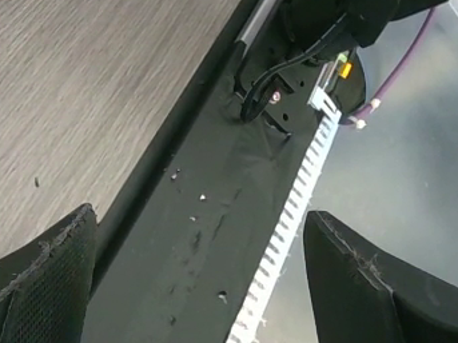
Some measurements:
Compared with the fingertips, the black base rail seen at (215, 218) sits off to the side by 0.4 centimetres to the right.
Along where the gripper points, the separation between its tips and the black base rail seen at (215, 218) is 12.7 centimetres.
